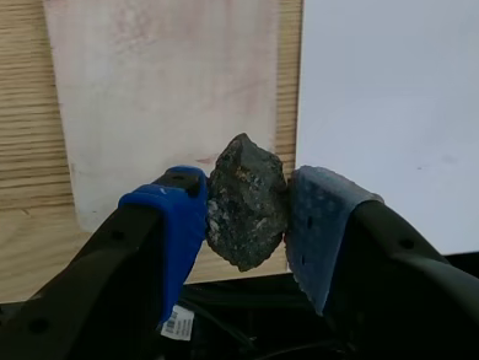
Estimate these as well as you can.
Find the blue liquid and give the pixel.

I can't find the blue liquid in this picture.

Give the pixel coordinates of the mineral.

(246, 198)

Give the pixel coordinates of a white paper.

(434, 39)

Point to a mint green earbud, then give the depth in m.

I'd need a view that shows the mint green earbud, and this one doesn't.

